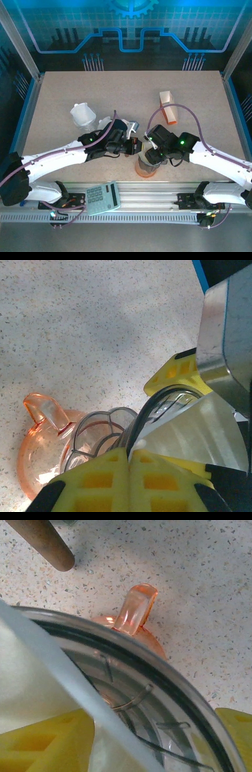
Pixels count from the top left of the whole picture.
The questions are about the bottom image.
Operator: Estimate depth: the brown wooden handle at [36, 531]. A rough figure will do. Write numbers in words.
Robot: Thirteen centimetres
Operator: L/R offset to the brown wooden handle at [36, 531] from the tips? A rough figure will do. Write numbers in words.
Robot: Seven centimetres left
Operator: Which direction, up or down in its own view, must the hand go to point right at the brown wooden handle at [36, 531]?
Robot: Up
